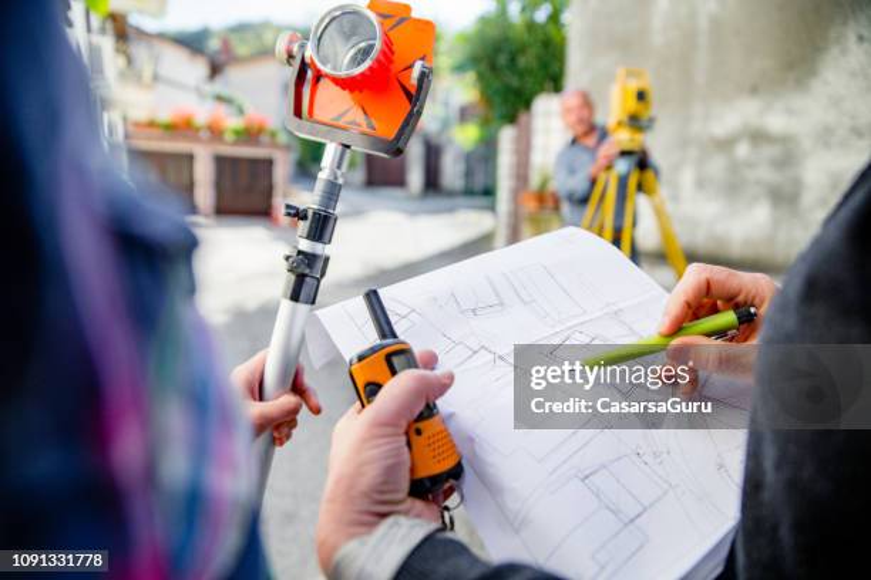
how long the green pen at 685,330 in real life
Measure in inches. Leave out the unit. 6.0
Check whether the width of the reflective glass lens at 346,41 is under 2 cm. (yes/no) no
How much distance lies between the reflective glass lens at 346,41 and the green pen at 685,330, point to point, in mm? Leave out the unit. 373
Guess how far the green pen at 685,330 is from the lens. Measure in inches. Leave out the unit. 30.5
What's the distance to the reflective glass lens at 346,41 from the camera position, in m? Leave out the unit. 0.752
